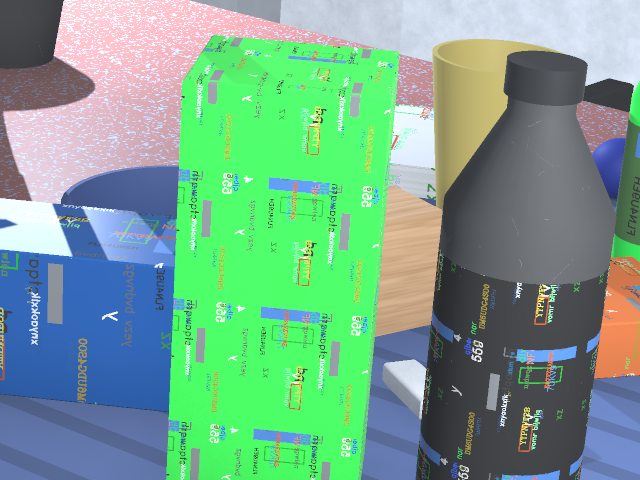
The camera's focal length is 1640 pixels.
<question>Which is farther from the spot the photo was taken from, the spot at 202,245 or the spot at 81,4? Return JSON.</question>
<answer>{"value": "spot at 81,4"}</answer>
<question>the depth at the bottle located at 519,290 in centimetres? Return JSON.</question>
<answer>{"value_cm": 60.6}</answer>
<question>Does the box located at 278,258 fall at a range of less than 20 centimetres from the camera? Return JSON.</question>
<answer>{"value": false}</answer>
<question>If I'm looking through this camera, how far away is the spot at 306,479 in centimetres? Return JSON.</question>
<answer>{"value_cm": 63.8}</answer>
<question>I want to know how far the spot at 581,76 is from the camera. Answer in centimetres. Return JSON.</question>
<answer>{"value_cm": 60.2}</answer>
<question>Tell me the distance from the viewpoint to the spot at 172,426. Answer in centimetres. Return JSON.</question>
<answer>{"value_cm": 63.5}</answer>
